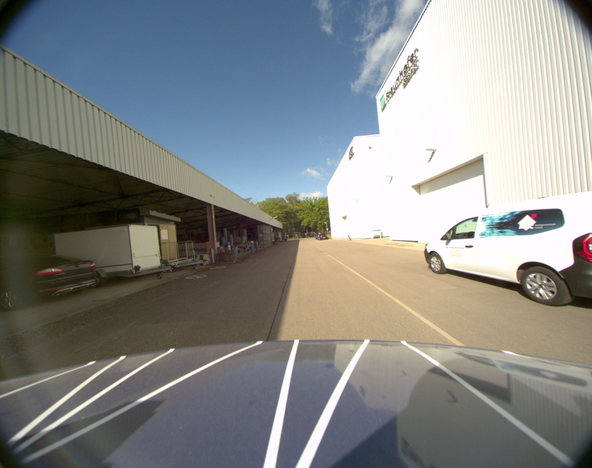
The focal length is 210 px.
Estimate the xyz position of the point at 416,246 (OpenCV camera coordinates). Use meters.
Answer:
(8.32, 0.69, 14.53)

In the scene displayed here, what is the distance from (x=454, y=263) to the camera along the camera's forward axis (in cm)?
537

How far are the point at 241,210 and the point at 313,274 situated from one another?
530 inches

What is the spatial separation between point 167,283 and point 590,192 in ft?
48.6

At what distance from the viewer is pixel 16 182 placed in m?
9.25

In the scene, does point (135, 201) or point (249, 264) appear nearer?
point (249, 264)

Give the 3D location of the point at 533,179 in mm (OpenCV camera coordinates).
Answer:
(8712, -2093, 7649)

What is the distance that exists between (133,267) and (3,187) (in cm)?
782

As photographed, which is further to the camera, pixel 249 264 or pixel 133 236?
pixel 249 264

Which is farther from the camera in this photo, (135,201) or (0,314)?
(135,201)

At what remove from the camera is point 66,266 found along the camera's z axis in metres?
6.48

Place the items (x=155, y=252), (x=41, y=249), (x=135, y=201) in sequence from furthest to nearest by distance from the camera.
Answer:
1. (x=135, y=201)
2. (x=41, y=249)
3. (x=155, y=252)

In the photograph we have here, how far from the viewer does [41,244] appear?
38.9ft

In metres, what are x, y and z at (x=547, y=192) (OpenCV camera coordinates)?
(8.75, -1.53, 7.27)

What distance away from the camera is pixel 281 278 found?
8149 mm

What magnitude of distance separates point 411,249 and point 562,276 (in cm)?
1031

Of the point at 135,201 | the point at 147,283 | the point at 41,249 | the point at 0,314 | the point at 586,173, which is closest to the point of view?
the point at 0,314

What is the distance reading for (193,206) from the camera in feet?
66.3

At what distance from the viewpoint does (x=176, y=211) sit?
21208 mm

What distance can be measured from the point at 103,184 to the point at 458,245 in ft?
52.1

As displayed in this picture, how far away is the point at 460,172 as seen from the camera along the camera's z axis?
38.9 ft

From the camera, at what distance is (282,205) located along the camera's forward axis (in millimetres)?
76359

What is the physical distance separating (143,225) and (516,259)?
43.1 feet
